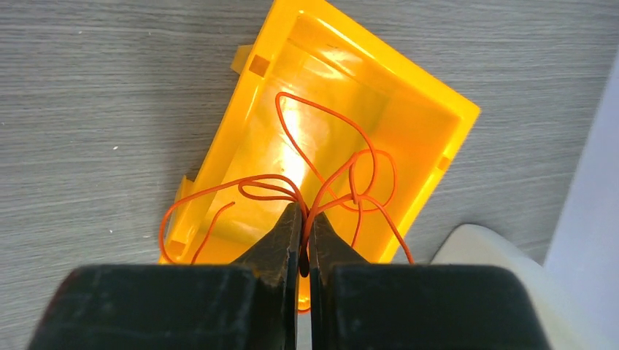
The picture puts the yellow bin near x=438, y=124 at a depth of 6.8 inches.
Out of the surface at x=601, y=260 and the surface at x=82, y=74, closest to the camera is the surface at x=82, y=74.
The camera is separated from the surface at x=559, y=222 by 14.1 inches.
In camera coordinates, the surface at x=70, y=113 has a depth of 7.0 inches.
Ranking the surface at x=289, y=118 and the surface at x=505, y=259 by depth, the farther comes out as the surface at x=505, y=259.
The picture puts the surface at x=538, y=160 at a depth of 12.2 inches.
